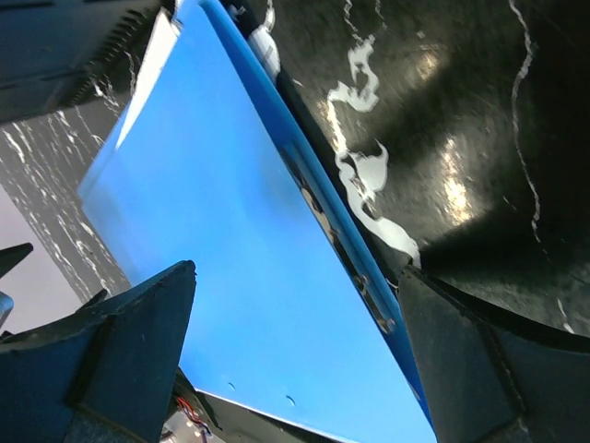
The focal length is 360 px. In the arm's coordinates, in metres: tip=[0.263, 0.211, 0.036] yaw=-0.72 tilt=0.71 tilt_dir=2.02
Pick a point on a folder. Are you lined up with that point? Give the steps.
Folder: pixel (240, 249)
Where the gripper would land if it went straight down: (324, 246)
Offset right in the image ≈ -0.059 m
Offset up in the image ≈ -0.031 m
Image right, in the arm's axes = (cos(yaw), sin(yaw)) = (cos(-0.72), sin(-0.72)) = (0.752, -0.659)
Image up, in the arm's axes = (-sin(yaw), cos(yaw)) = (0.659, 0.752)
Move = offset right × image right + offset up × image up = -0.059 × (0.752, -0.659) + (-0.031) × (0.659, 0.752) = (-0.065, 0.016) m
New position = tip + move = (0.263, 0.211) + (-0.065, 0.016) = (0.198, 0.227) m
Length of the move = √((-0.065)² + 0.016²) = 0.067 m
Lined up (within 0.02 m)? 0.067 ≥ 0.02, so no
